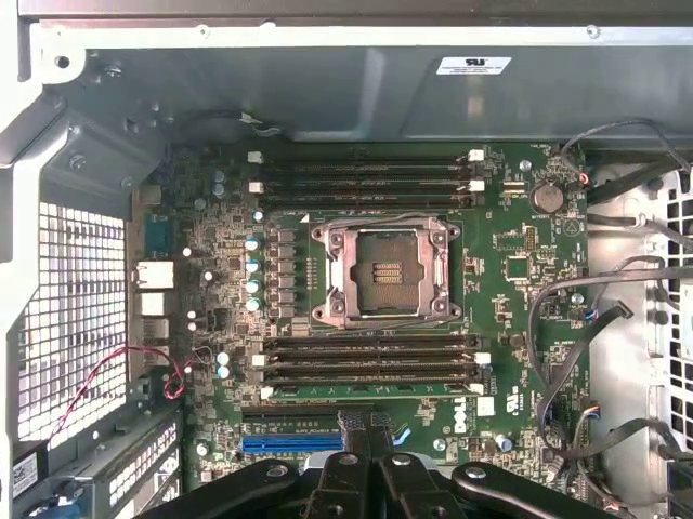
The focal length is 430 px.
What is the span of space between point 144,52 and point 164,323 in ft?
0.586

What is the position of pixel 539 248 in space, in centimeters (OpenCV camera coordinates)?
(13.8, -1.2, 30.1)

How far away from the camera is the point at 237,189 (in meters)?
0.298

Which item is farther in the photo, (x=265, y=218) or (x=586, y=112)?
(x=265, y=218)

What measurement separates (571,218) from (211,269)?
25.7cm

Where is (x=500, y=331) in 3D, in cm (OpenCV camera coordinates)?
(10.9, 4.7, 29.9)

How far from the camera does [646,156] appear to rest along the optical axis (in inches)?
12.41

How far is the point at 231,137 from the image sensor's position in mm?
286

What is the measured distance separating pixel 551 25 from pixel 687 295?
234mm

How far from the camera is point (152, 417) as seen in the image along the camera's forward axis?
264 millimetres

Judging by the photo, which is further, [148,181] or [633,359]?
[633,359]

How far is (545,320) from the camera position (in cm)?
30.0

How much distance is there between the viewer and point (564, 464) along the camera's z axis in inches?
11.37

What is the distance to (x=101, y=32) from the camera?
0.490ft

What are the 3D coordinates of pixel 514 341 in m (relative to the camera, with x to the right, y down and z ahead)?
(0.119, 0.054, 0.299)

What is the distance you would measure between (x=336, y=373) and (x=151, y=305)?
130 mm

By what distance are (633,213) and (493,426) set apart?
192 millimetres

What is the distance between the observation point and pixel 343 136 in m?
0.295

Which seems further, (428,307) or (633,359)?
(633,359)

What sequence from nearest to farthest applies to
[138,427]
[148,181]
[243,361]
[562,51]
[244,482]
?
[244,482], [562,51], [138,427], [148,181], [243,361]

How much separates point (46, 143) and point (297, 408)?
0.213m

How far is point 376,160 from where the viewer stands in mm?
298

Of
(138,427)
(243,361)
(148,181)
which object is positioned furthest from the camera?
(243,361)
